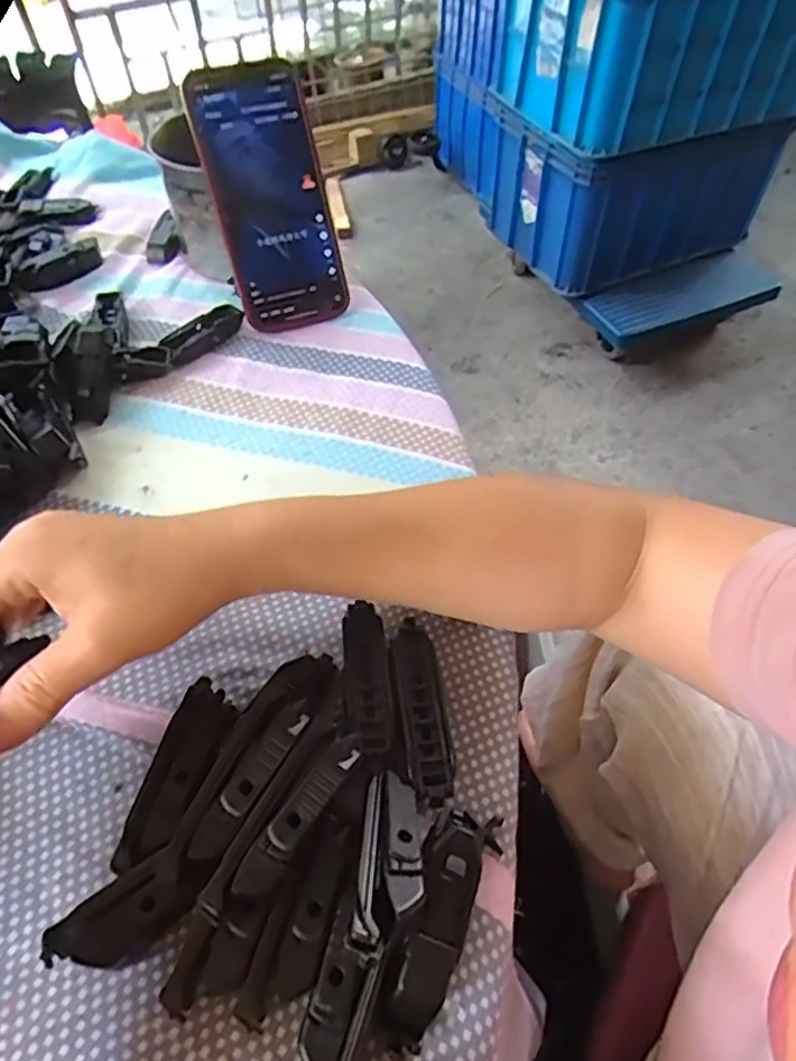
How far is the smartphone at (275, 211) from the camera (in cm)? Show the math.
Edges: (233, 64), (300, 327)
Physical size across the line of sight ~ 18.3 cm
Size in pixels = sqrt((300 - 233)**2 + (327 - 64)**2) = 271 px
Focal length ~ 650 px
Distance from the camera = focal length * physical size / size in pixels = 650 * 18.3 / 271 = 43.9 cm
